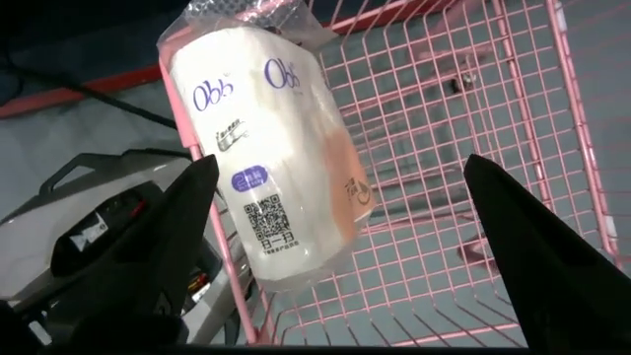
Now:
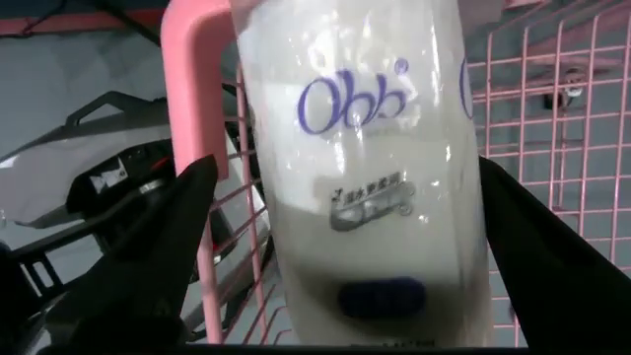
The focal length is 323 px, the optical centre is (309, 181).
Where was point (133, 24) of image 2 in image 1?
[91, 92]
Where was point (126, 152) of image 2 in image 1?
[103, 205]
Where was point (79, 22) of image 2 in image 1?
[36, 101]
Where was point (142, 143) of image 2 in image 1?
[117, 193]
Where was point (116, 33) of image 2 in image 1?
[74, 104]
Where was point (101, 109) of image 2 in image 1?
[72, 172]
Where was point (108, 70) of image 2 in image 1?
[71, 139]
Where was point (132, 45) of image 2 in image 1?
[90, 111]
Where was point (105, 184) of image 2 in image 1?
[86, 241]
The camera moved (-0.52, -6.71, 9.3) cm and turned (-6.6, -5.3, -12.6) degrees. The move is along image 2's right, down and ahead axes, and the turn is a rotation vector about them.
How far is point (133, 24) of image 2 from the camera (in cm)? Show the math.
In image 1: (91, 92)
Lens distortion: small
Without the rotation = (91, 92) rotated by (6.6, 5.3, 12.6) degrees = (151, 14)
Parallax in x = 151 − 133 = 18 px
Pixels from centre = 151 − 309 = -158 px
Depth = (focal length × move right − pixels from centre × move ahead) ÷ parallax = (323 × (-0.52) − (-158) × 9.3) ÷ 18 = (-167.96 − (-1469.4)) ÷ 18 = 1301.44 ÷ 18 = 72.3 cm
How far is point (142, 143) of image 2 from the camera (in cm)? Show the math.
In image 1: (117, 193)
Lens distortion: small
Without the rotation = (117, 193) rotated by (6.6, 5.3, 12.6) degrees = (160, 119)
Parallax in y = 119 − 143 = -24 px
Pixels from centre = 119 − 181 = -62 px
Depth = (focal length × move down − pixels from centre × move ahead) ÷ parallax = (323 × (-6.71) − (-62) × 9.3) ÷ (-24) = (-2167.33 − (-576.6)) ÷ (-24) = -1590.73 ÷ (-24) = 66.3 cm
